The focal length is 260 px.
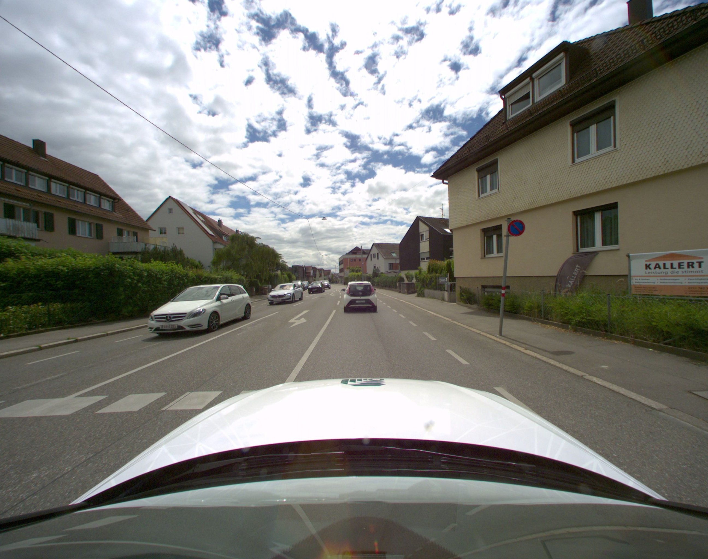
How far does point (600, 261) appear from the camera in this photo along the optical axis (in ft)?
27.1

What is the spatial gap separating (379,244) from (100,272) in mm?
61149

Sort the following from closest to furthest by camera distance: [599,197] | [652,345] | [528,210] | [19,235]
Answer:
[652,345]
[599,197]
[528,210]
[19,235]

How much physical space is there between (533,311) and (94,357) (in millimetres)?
11578

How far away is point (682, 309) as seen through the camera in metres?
4.66

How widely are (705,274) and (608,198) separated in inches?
134

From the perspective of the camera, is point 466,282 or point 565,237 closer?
point 565,237

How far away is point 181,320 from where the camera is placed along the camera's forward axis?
26.1ft

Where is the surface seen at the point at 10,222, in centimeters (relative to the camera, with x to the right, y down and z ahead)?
(-1891, -296, 1437)

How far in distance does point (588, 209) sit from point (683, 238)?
2.36m

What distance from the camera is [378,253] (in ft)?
224

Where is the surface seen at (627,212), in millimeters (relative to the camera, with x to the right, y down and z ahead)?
(7739, -1871, 7640)

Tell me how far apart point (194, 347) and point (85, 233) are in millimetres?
24225

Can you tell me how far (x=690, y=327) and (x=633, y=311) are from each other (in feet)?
3.87

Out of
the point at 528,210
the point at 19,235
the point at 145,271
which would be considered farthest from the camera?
the point at 19,235

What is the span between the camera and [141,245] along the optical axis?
23.6m

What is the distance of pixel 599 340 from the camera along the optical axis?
5594mm

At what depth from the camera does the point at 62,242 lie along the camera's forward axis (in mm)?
19366

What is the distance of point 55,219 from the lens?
18.9 meters

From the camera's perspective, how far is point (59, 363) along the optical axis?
5533 mm

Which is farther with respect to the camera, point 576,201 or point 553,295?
point 576,201

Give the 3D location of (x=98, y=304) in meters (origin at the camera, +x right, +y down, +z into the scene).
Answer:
(-11.10, 1.11, 11.28)

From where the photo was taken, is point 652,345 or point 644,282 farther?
point 644,282
